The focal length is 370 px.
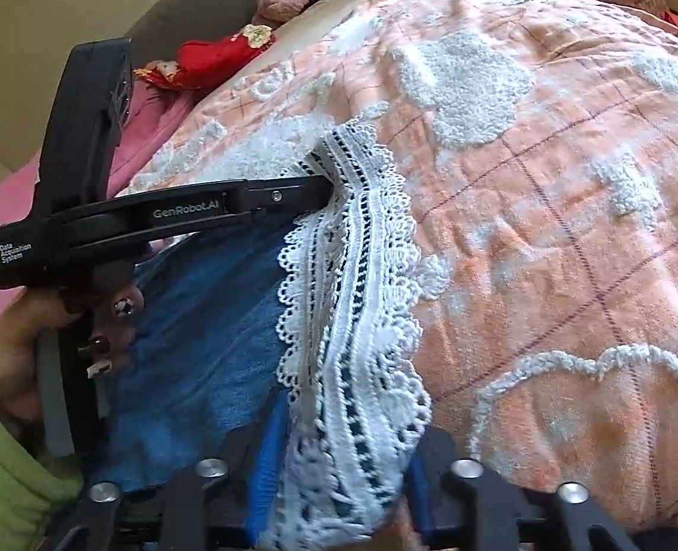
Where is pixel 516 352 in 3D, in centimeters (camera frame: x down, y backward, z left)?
(2.3, -10.2, -5.6)

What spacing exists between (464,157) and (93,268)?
0.17 meters

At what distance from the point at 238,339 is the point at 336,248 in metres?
0.06

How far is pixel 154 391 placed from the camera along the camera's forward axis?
0.18 metres

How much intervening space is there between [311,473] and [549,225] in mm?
118

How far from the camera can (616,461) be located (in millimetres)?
71

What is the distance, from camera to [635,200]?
3.93 inches

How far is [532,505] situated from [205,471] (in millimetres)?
75

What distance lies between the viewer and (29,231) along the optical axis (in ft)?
0.34

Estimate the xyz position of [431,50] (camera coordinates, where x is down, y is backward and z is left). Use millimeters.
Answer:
(-183, -244, -73)

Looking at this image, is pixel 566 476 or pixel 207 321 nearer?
pixel 566 476

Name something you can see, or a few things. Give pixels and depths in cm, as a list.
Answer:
- red garment [218, 51]: 91.6 cm

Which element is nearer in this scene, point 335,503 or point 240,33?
point 335,503

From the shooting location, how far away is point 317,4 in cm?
118.0

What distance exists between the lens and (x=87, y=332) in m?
0.14

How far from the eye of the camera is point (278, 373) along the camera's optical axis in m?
0.13

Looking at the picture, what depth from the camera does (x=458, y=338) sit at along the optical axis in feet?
0.38

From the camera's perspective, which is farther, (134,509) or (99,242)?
(99,242)
